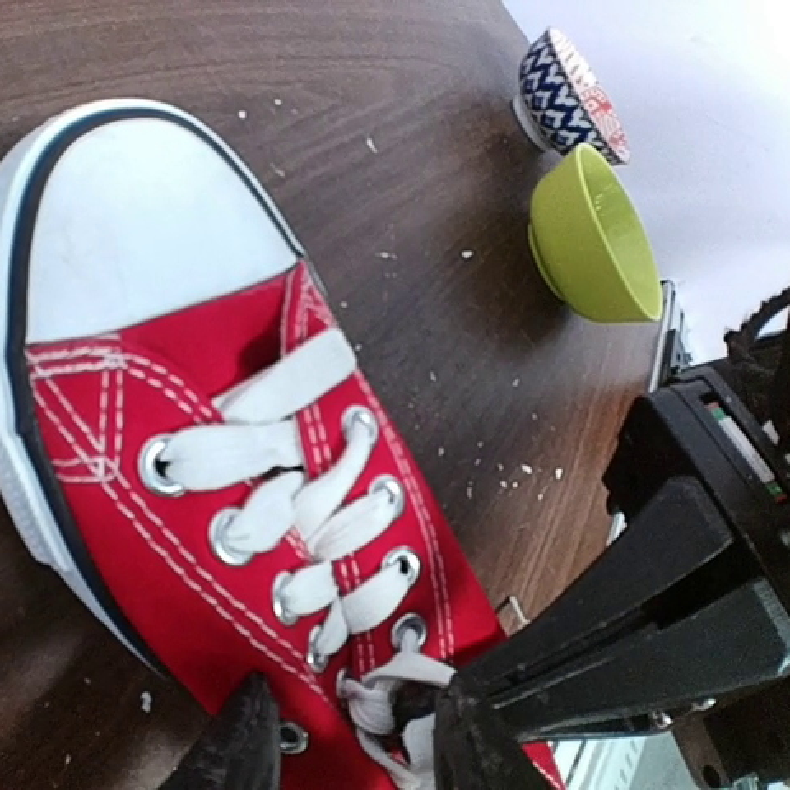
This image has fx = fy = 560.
Suppose you stand behind the camera facing the same way. Which shoulder, left or right, is the patterned bowl at (563, 107) closer to? Answer: Right
If the arm reached for the image centre instead of the green bowl at (590, 246), which way would it need to shift to reach the green bowl at (590, 246), left or right? Answer: Right
Which half of the photo, right or left, would you crop off to get rid of the red sneaker? Answer: Left
